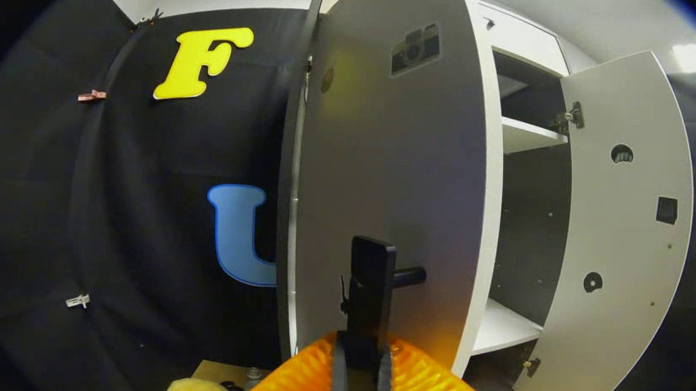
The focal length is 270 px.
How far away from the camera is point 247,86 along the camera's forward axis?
2.264ft

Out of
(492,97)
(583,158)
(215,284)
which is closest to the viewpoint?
(492,97)

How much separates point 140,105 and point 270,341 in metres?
0.94

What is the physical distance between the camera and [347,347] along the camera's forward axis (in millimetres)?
112

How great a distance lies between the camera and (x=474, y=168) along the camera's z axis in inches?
4.46

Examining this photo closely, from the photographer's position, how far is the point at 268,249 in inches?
27.60

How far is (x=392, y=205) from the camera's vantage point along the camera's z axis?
163 mm

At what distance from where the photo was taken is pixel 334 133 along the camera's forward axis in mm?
245

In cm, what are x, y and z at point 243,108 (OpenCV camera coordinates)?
(-29.6, -28.3, 68.7)

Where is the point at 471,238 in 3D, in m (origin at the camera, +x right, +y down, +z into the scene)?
(0.056, 0.021, 0.112)

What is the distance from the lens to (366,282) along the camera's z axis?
0.12 m

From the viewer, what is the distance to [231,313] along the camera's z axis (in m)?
0.68

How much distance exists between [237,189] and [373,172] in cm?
59.2

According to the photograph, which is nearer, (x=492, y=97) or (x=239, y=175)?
(x=492, y=97)

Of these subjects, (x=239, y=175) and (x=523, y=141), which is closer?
(x=523, y=141)

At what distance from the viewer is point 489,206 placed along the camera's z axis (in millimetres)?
108

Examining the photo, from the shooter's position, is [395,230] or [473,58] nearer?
[473,58]

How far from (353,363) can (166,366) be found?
1041 mm

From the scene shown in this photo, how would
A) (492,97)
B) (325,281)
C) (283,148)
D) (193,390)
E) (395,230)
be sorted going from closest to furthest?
(492,97) < (395,230) < (325,281) < (283,148) < (193,390)

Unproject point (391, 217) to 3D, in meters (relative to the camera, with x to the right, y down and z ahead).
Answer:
(0.027, 0.015, 0.163)

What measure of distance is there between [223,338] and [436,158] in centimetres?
87.2

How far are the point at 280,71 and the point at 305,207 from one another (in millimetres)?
625

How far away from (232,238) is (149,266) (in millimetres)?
307
